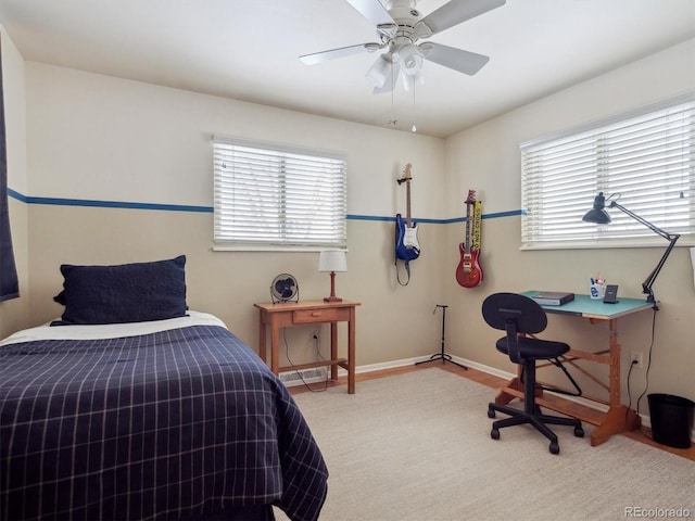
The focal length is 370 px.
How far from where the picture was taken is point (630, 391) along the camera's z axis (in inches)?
98.8

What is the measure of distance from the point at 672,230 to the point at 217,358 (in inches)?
110

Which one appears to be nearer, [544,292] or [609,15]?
[609,15]

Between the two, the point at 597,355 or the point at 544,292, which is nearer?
the point at 597,355

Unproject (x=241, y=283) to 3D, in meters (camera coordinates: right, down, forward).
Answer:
(-0.89, 0.20, 3.09)

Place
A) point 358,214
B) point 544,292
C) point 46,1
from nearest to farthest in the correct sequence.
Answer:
point 46,1 → point 544,292 → point 358,214

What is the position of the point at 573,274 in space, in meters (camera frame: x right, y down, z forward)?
(1.76, 0.11, 2.84)

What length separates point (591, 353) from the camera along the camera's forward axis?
2518 mm

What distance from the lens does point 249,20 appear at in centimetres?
206

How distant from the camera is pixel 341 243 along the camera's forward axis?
3500mm

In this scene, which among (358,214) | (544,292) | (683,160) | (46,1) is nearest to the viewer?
(46,1)

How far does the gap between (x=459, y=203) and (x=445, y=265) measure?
68 centimetres

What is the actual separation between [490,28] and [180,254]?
2.61 m

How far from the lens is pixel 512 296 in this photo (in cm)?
219

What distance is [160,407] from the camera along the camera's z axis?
1093 mm

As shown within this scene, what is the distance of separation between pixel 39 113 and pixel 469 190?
3548 millimetres

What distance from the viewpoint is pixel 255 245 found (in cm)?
315

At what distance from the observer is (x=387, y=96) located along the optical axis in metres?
2.99

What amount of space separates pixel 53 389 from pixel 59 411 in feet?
0.30

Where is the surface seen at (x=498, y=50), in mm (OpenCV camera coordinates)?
(969, -1344, 2346)

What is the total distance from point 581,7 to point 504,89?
0.98m

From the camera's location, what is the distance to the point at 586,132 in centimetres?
279
